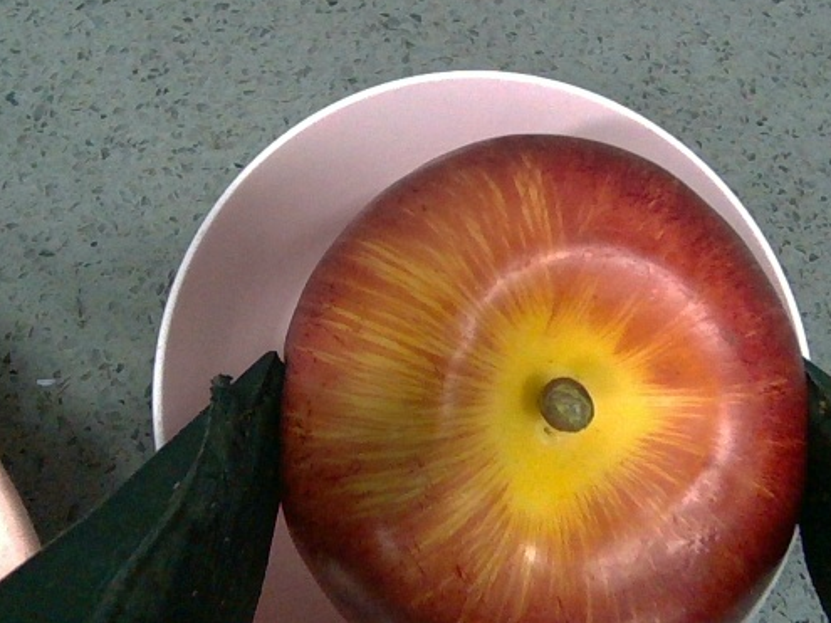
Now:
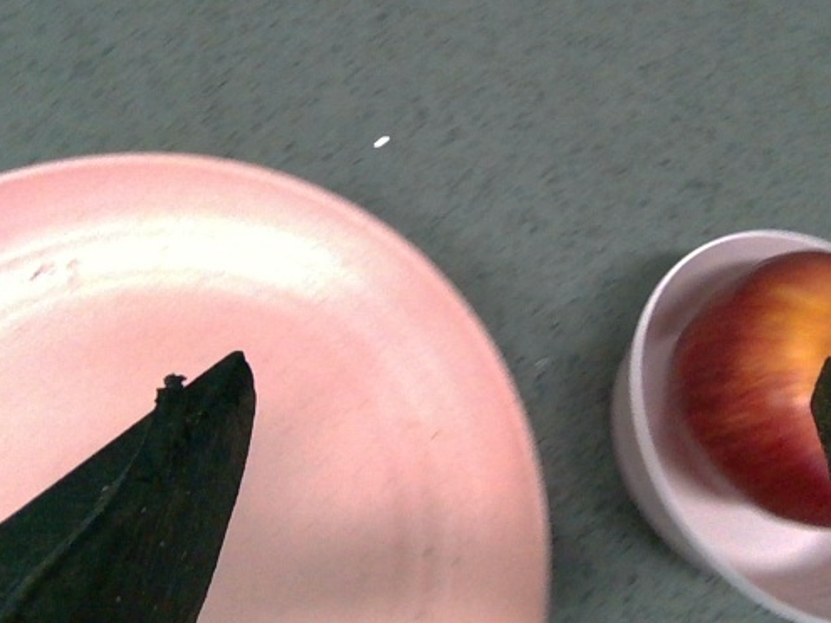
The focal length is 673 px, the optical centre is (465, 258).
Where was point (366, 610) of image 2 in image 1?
out of view
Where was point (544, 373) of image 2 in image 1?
[149, 384]
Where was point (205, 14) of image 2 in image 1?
out of view
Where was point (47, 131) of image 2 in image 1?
out of view
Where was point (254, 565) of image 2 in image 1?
out of view
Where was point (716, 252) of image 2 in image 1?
[327, 135]
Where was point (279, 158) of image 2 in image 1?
out of view
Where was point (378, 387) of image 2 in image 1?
out of view
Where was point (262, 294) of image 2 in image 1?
out of view
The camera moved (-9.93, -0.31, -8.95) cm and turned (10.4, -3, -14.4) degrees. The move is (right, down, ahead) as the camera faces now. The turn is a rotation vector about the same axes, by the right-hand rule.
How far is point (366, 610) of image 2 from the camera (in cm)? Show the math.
Match in image 1: out of view, so can't triangulate
Depth by eye ≈ 18.7 cm
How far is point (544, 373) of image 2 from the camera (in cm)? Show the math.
Match in image 1: (149, 384)
Lens distortion: small
Corrected for the turn = (149, 384) rotated by (-10.4, 3, 14.4) degrees = (142, 428)
Parallax in x = 142 − 544 = -402 px
Pixels from centre = 142 − 465 = -323 px
Depth = (focal length × move right − pixels from centre × move ahead) / parallax = (673 × (-9.93) − (-323) × (-8.95)) / (-402) = (-6682.89 − 2890.85) / (-402) = -9573.74 / (-402) = 23.8 cm
